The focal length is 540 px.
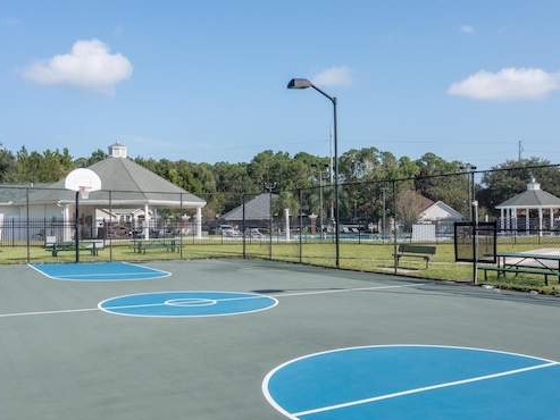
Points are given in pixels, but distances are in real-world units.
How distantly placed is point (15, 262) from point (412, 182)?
5348cm

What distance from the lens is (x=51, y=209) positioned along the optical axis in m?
45.2

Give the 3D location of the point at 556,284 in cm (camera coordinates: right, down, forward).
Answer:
(774, 209, 1499)

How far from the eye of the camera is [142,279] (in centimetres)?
1663

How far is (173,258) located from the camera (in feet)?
84.6

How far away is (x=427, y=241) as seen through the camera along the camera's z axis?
144 feet

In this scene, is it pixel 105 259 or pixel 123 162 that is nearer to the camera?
pixel 105 259

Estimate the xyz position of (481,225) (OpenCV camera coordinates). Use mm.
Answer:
(5640, 434, 15039)

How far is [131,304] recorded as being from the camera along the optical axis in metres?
11.7

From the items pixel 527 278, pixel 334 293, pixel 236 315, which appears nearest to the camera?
pixel 236 315

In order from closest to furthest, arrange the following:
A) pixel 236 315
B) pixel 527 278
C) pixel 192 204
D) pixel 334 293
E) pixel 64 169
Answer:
pixel 236 315, pixel 334 293, pixel 527 278, pixel 192 204, pixel 64 169

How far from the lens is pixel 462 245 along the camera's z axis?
52.1ft

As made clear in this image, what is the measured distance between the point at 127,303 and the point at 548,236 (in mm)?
40139

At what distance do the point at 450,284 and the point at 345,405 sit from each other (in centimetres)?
1108

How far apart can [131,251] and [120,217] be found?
60.8ft

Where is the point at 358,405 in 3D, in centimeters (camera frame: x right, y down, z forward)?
(77, 194, 526)

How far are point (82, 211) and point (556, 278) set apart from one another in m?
38.8

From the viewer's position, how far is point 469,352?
7.39 metres

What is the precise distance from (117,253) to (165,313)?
20002mm

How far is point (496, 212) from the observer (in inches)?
2649

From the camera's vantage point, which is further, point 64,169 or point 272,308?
point 64,169

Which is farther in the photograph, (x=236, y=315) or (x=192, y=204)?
(x=192, y=204)

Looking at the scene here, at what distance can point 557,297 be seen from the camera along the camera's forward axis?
12.7 m
